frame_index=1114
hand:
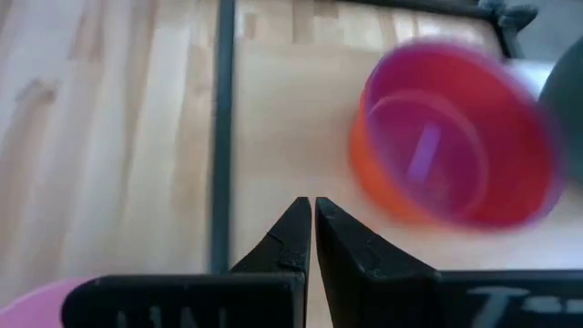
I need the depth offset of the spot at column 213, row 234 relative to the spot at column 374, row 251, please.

7.1 centimeters.

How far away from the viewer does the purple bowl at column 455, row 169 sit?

20.7 centimeters.

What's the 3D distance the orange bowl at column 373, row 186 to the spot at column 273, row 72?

10.9 centimeters.

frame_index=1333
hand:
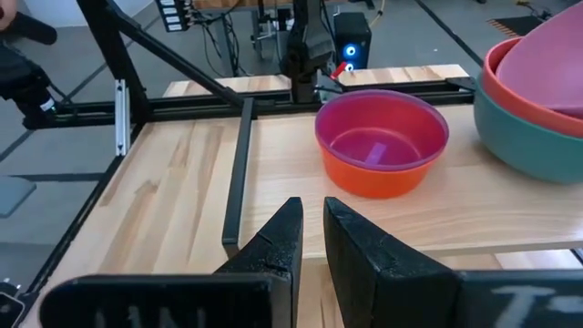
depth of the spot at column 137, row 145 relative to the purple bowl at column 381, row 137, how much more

28.9 centimeters.

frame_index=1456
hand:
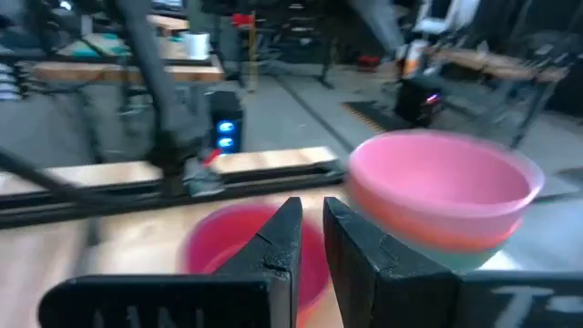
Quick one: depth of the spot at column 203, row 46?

177.3 centimeters.

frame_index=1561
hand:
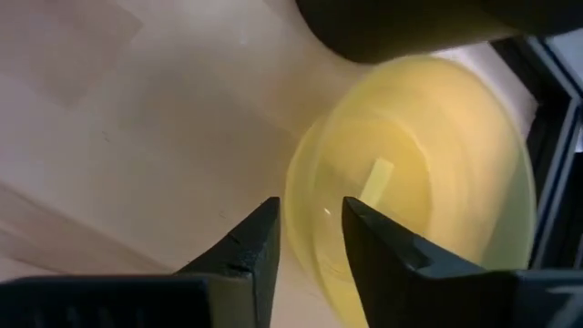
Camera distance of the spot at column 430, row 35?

10.3 centimeters.

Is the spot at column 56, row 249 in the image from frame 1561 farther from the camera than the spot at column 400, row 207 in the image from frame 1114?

Nope.

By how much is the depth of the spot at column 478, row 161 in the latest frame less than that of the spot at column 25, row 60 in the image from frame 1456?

120.0 centimeters.

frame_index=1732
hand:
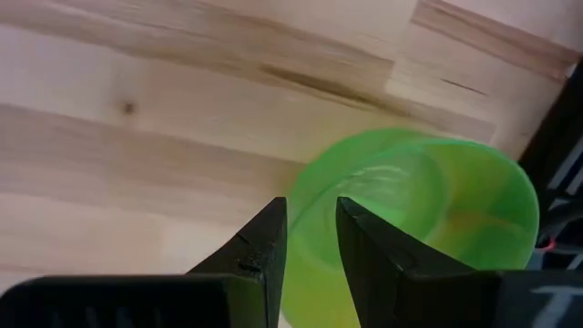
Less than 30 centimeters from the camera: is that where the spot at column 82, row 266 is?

Yep.

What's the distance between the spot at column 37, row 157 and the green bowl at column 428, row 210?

19.9 centimeters.

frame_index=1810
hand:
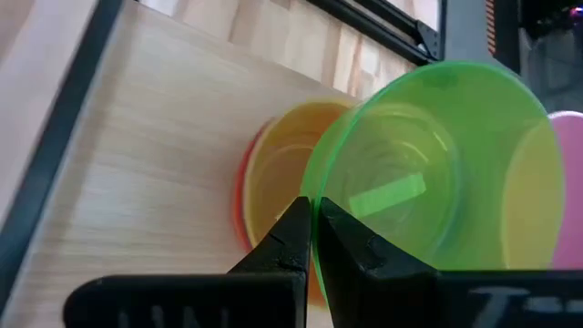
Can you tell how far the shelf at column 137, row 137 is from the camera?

17.7 centimeters.

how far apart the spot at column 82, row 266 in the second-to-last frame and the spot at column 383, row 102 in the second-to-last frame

19.5 centimeters.

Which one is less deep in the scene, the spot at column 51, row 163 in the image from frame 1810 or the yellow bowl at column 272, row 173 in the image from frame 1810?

The spot at column 51, row 163 in the image from frame 1810.

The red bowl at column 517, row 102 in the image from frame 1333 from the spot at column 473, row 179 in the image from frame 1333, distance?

8.2 centimeters.

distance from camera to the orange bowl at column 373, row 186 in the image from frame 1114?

17.5 centimeters.

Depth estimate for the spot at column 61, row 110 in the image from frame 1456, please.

162.1 centimeters.

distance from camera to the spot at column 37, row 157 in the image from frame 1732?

14.3 centimeters.

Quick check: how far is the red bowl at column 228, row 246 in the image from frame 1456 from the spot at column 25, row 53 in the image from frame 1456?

180.5 centimeters.

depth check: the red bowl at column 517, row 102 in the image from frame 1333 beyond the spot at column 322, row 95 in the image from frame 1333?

Nope.

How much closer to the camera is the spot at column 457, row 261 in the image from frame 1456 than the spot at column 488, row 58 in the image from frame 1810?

216.6 centimeters.

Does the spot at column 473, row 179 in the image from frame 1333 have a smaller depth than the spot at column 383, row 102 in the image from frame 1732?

Nope.

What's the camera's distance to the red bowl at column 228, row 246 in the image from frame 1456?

28.6 centimeters.

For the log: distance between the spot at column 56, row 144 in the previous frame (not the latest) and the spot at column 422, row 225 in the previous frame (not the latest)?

19.0 centimeters.

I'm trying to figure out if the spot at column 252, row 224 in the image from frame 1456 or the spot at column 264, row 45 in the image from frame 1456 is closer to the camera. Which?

The spot at column 252, row 224 in the image from frame 1456.

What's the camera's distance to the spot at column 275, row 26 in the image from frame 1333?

293.3 centimeters.

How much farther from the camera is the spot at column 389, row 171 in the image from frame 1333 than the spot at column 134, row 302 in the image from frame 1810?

20.4 centimeters.

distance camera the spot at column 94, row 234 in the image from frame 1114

28.8 centimeters.

